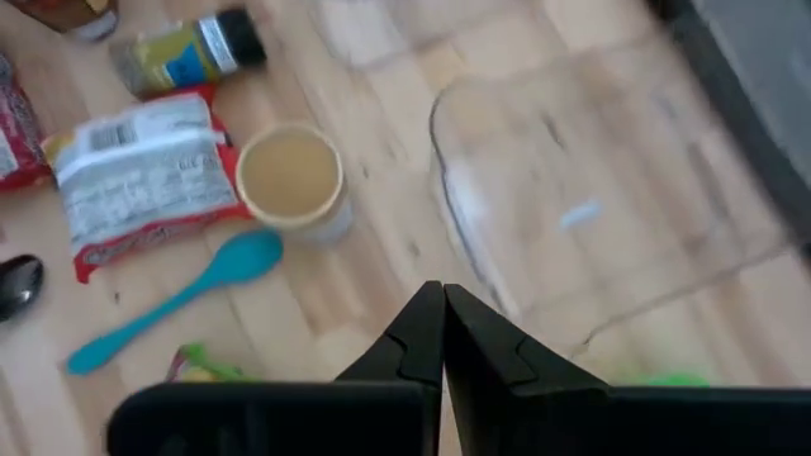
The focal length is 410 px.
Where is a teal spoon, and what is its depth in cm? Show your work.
Location: (178, 298)
Edge pixels: (68, 357), (279, 238)
Size in pixels = √((279 - 68)² + (357 - 238)²) = 242 px
Actual size ≈ 17.3 cm
Depth = focal length × actual size / size in pixels = 410 × 17.3 / 242 = 29.3 cm
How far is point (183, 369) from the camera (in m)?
0.282
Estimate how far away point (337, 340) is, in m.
0.321
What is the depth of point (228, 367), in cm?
29.5
